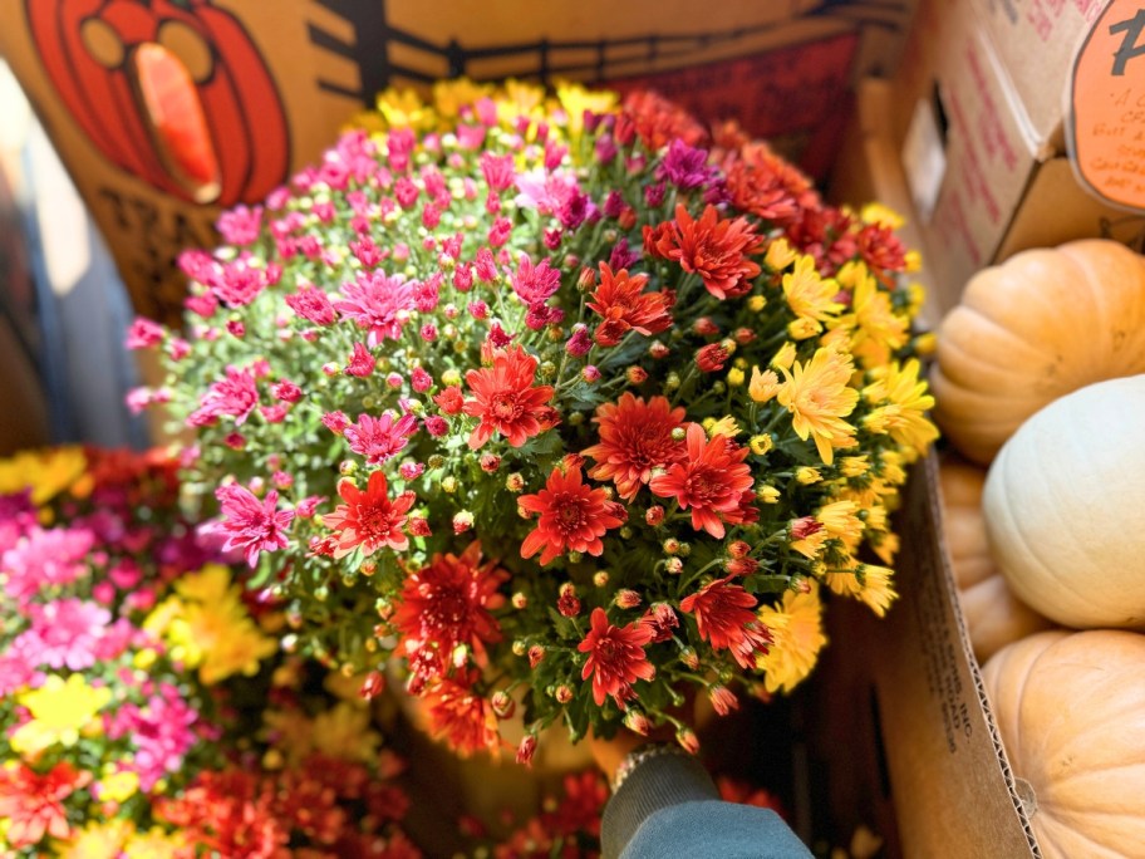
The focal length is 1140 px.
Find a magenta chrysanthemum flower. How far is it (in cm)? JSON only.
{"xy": [65, 633], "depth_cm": 67.4}
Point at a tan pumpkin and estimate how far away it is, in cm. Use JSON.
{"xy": [978, 564], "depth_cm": 65.7}
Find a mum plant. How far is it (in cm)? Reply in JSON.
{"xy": [555, 408], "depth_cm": 51.5}
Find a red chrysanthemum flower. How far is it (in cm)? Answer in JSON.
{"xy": [451, 605], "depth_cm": 53.6}
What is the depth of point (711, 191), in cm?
59.0
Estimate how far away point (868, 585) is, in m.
0.537
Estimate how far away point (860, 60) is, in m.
0.877
